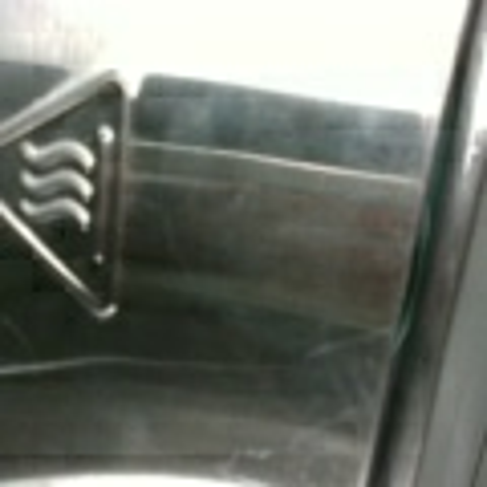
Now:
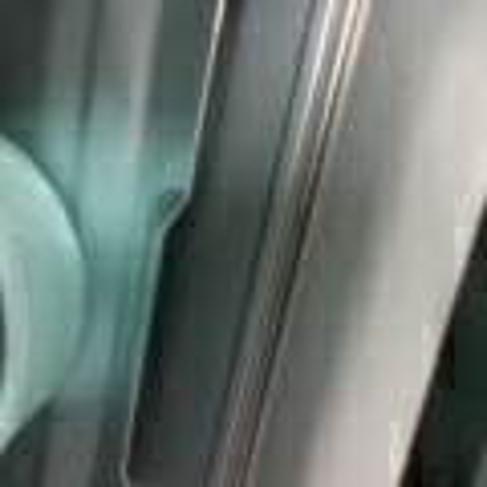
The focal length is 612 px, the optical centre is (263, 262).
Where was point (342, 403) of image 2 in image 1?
out of view
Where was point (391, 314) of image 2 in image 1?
out of view
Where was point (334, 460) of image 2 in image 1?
out of view
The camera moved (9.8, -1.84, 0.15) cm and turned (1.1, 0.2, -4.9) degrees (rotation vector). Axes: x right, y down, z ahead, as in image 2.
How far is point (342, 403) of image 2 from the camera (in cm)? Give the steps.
In image 1: out of view, so can't triangulate
Estimated depth: about 26.3 cm
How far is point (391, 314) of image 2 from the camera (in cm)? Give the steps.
In image 1: out of view, so can't triangulate
Estimated depth: about 25.3 cm
